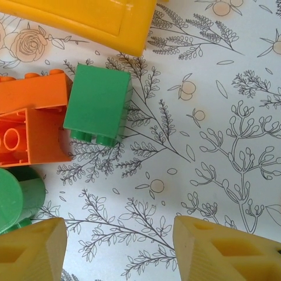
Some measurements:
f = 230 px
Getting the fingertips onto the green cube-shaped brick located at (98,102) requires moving 0 in left, 1 in up and 2 in forward.
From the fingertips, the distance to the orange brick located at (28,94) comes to 4 in.
